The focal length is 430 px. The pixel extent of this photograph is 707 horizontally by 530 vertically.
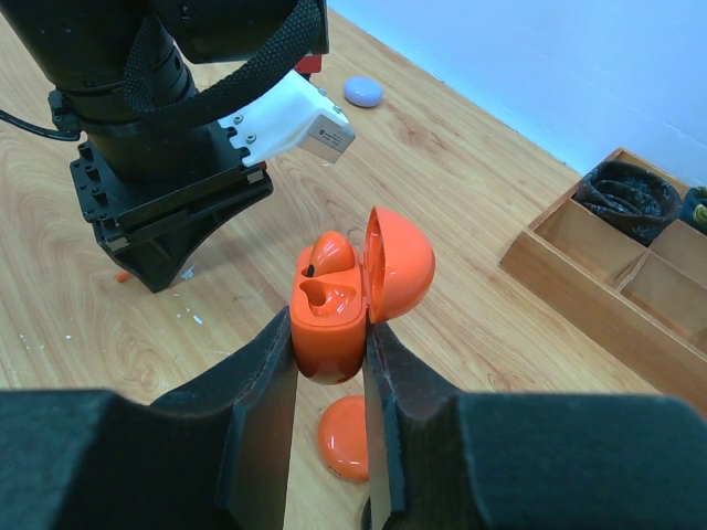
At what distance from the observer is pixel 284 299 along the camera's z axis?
1.067 feet

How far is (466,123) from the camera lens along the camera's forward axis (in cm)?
57.4

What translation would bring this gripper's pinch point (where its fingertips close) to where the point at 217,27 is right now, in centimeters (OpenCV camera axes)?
(-4.3, -10.7, 1.0)

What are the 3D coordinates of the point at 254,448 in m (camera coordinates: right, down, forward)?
(-0.017, 0.033, 0.075)

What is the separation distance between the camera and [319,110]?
0.24 meters

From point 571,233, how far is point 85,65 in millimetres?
416

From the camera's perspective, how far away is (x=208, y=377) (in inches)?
3.46

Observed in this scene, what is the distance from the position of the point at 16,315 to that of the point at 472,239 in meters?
0.37

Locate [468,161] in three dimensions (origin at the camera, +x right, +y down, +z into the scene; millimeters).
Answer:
(141, -120, 511)

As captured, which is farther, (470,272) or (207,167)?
(470,272)

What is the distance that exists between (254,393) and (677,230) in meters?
0.50

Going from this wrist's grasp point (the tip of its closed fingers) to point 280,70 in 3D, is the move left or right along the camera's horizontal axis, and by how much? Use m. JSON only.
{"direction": "left", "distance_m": 0.020}

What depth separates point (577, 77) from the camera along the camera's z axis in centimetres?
53.8

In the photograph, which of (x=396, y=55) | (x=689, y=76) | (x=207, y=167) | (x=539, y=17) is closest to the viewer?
(x=207, y=167)

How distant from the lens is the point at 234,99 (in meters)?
0.17

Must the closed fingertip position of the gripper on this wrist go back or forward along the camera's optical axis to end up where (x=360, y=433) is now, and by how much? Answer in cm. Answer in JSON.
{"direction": "forward", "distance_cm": 10.2}

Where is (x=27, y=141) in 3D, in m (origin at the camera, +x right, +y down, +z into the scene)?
(-0.287, -0.107, 0.377)

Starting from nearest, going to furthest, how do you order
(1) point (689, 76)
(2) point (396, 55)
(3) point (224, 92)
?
(3) point (224, 92)
(1) point (689, 76)
(2) point (396, 55)

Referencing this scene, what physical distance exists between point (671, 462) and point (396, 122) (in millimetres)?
541

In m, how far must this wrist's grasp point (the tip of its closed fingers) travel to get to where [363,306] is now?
0.04

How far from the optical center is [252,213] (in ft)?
1.24

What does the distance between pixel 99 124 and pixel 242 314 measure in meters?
0.16

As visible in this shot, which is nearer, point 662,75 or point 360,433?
point 360,433

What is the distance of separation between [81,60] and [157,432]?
0.580 feet

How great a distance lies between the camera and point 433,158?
1.635 ft

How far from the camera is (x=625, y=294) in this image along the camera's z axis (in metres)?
0.40

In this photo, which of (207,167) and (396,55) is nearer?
(207,167)
